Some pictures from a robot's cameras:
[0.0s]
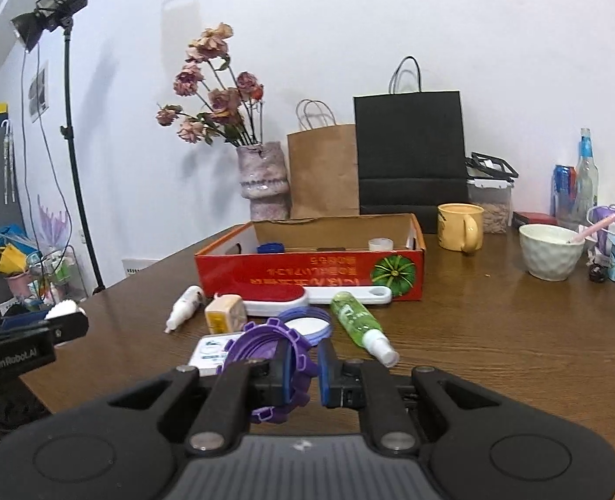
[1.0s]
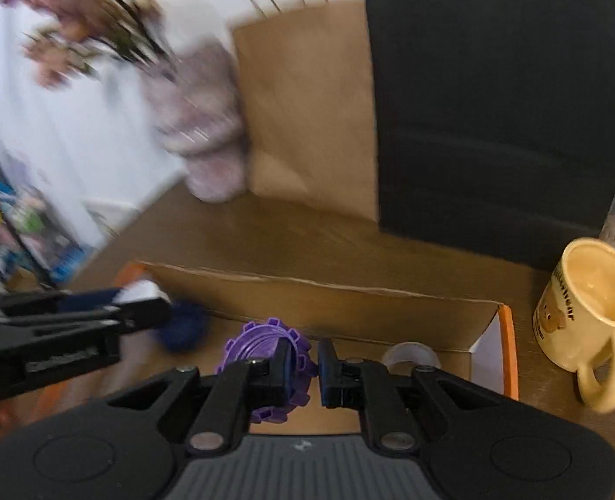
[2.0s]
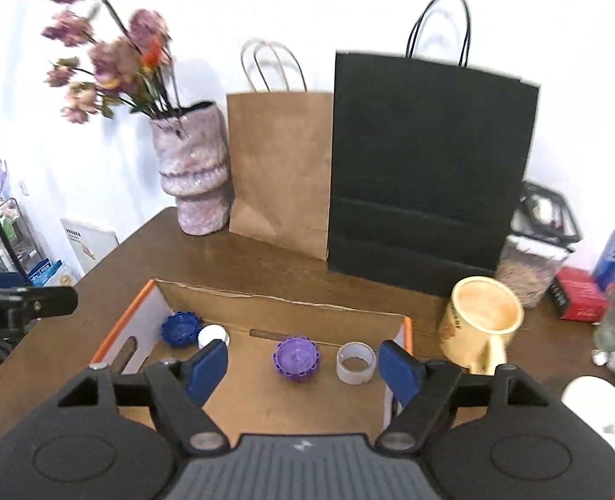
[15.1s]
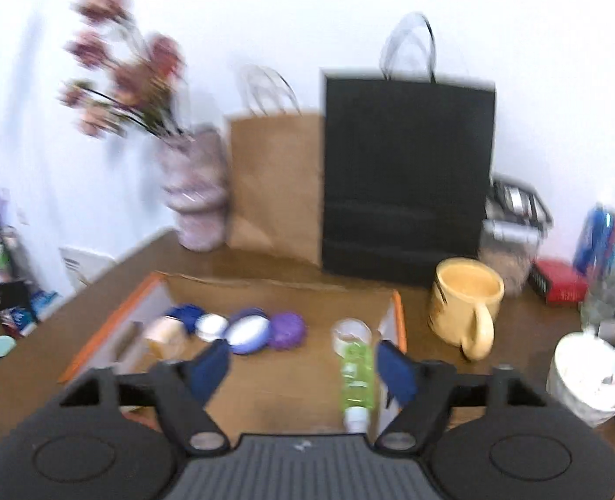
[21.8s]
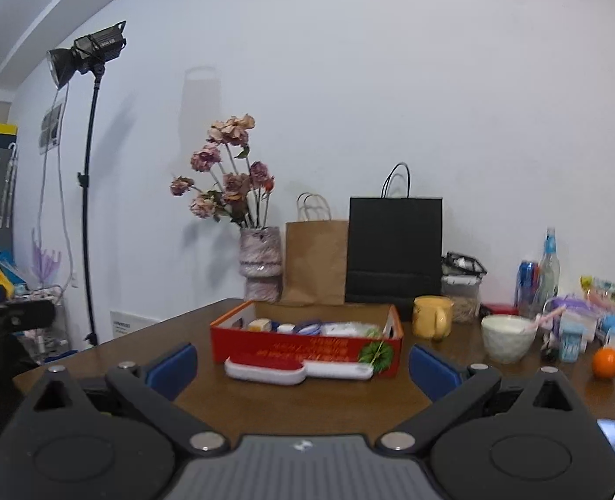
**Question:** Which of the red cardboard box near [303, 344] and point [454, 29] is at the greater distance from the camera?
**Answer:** Point [454, 29].

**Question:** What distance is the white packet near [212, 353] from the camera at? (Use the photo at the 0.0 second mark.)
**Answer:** 0.269 m.

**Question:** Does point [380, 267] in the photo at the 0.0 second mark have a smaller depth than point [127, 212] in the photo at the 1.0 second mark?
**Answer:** Yes.

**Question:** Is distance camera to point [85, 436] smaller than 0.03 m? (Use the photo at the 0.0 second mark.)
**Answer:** No.

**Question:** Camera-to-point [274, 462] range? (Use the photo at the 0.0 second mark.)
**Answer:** 0.048 m.

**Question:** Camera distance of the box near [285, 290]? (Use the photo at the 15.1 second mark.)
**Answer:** 0.407 m.

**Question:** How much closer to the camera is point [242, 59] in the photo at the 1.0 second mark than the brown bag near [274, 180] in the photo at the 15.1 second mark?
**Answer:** 0.185 m.

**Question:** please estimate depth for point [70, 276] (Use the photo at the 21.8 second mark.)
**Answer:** 1.542 m.

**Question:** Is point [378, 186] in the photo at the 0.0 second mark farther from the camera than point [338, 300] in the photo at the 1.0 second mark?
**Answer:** Yes.

